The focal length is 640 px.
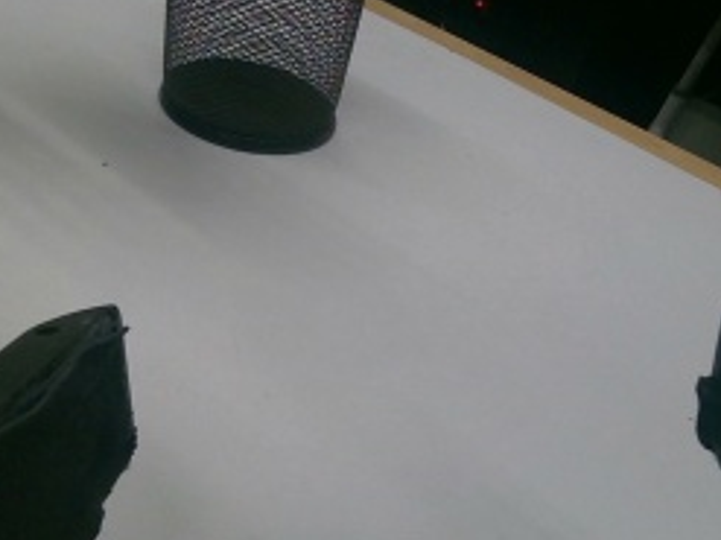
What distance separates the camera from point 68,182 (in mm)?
232

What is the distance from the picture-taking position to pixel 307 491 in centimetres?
15.9

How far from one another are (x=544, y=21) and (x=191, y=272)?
179.0 centimetres

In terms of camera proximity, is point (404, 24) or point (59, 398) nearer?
point (59, 398)

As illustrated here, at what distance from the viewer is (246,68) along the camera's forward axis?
25.7 cm

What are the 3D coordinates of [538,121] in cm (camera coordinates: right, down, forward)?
(10.9, -9.1, 38.9)

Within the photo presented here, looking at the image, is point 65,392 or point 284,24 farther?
point 284,24

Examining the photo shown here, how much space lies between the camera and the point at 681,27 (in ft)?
4.920

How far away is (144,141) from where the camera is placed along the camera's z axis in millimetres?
264

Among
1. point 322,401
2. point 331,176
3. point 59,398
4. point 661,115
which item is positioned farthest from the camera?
point 661,115

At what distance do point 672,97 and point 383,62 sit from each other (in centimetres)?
140.0

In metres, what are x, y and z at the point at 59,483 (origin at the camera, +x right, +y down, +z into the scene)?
(-0.034, 0.024, 0.071)

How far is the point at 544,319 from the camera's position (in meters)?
0.237

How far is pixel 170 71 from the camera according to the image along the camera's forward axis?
0.276 m

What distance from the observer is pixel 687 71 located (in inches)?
59.25

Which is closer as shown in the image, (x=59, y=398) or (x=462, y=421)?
(x=59, y=398)

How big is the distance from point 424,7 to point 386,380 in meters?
1.782

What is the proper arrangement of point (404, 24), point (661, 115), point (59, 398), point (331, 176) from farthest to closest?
point (661, 115) > point (404, 24) > point (331, 176) > point (59, 398)

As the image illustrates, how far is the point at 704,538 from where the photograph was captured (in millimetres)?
176

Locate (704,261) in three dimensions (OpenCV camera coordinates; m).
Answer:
(0.166, -0.004, 0.304)

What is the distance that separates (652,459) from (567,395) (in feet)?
0.103

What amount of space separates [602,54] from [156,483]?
5.794 ft

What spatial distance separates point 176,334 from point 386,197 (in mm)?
122
